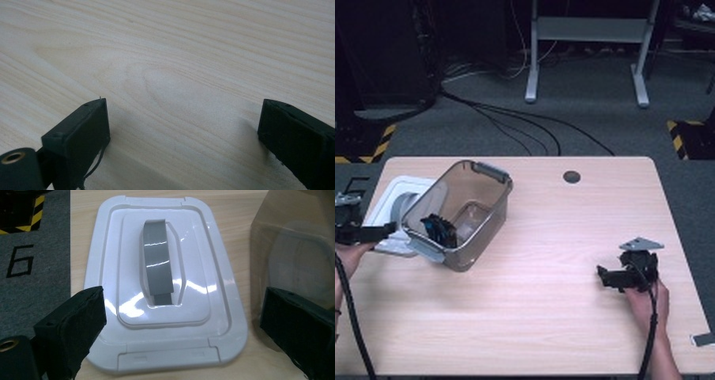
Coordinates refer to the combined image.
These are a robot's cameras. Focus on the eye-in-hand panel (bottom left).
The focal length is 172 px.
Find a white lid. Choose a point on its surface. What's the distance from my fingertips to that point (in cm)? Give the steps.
Where the fingertips would meet: at (181, 296), depth ≈ 11.4 cm
White lid: at (164, 281), depth ≈ 16.9 cm
Ahead = object depth - fingertip depth = 16.9 - 11.4 = 5.5 cm
Right of the fingertips ≈ -1.2 cm
Down from the fingertips ≈ -1.1 cm
Distance = sqrt(ahead^2 + right^2 + down^2) = sqrt(5.5^2 + (-1.2)^2 + (-1.1)^2) = 5.7 cm
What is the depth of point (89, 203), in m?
0.262
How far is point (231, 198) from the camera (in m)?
0.297
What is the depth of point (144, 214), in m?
0.255
